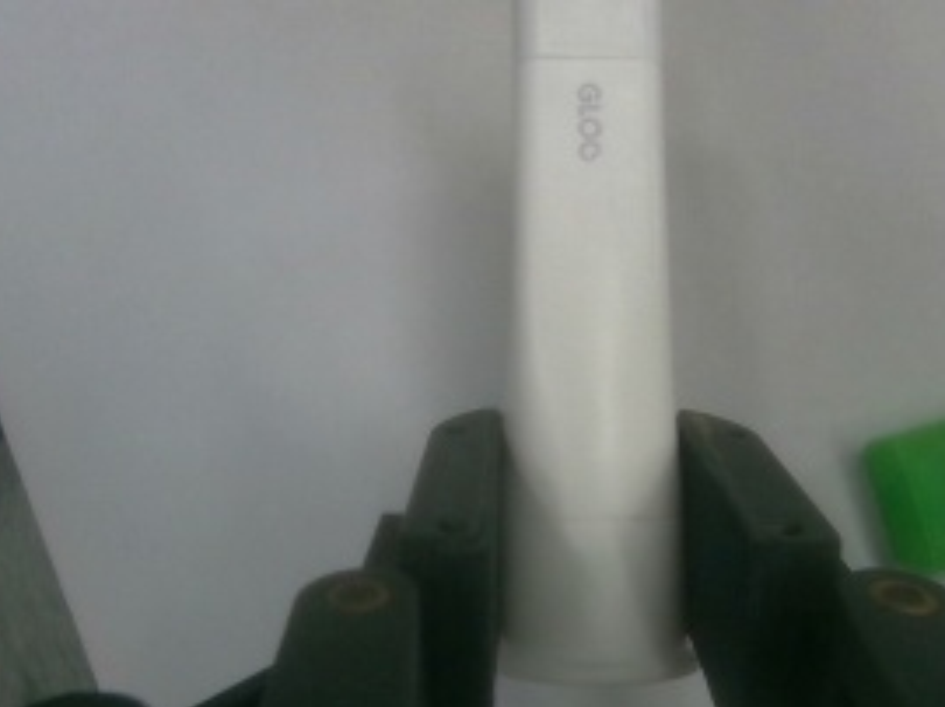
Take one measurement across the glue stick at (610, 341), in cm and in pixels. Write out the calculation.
Actual size ≈ 1.6 cm
Edges: (516, 341), (670, 341)
Size in the image = 670 - 516 = 154 px
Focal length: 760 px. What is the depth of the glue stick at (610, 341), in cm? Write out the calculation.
Depth = focal length · actual size / size in the image = 760 · 1.6 / 154 = 7.9 cm
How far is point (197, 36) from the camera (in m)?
0.14
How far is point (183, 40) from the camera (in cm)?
13.4
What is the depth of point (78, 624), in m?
0.12
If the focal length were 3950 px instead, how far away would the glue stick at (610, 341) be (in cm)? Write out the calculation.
Depth = focal length · actual size / size in the image = 3950 · 1.6 / 154 = 41.0 cm
